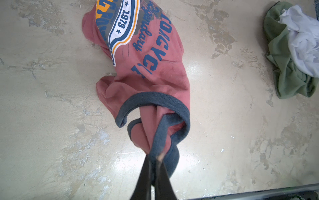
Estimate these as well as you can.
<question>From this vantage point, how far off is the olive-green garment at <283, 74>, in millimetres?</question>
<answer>Maybe 355 millimetres.</answer>
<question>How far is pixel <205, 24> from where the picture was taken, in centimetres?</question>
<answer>Pixel <205, 24> sits about 36.0 centimetres away.</answer>
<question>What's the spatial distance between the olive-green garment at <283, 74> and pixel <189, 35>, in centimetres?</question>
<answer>Somewhere around 32.3 centimetres.</answer>
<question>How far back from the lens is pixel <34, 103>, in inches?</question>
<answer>It's roughly 9.4 inches from the lens.</answer>
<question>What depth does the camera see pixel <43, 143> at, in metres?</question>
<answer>Around 0.235 metres.</answer>
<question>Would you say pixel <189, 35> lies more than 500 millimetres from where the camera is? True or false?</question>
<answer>false</answer>
